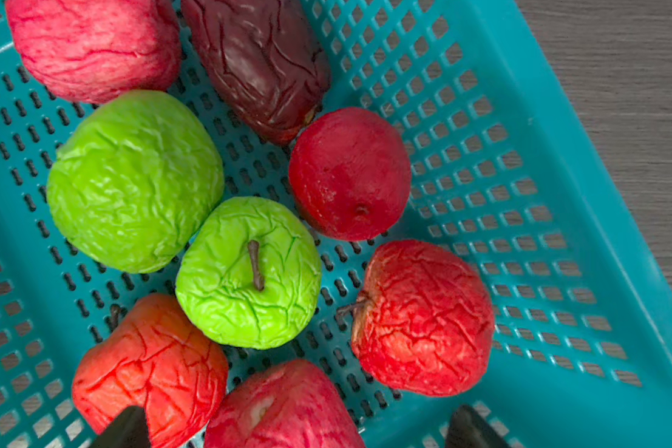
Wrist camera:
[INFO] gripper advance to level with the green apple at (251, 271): 2.6 in
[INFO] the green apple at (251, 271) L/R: Left
